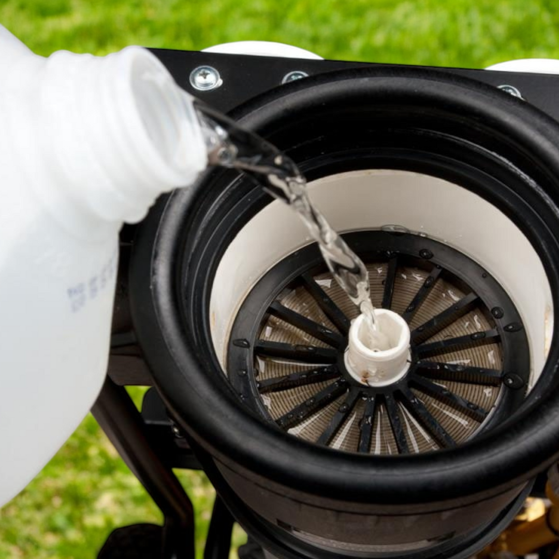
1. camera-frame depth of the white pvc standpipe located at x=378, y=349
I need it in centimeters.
64.9 centimeters
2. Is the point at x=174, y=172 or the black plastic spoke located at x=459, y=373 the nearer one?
the point at x=174, y=172
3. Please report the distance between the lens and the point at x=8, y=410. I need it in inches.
22.3 inches
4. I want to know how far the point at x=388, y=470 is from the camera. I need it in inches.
22.0 inches
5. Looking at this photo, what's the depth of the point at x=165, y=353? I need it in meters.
0.582 meters
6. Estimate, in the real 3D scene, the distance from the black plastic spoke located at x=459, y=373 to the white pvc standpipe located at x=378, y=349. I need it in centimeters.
4.0 centimeters
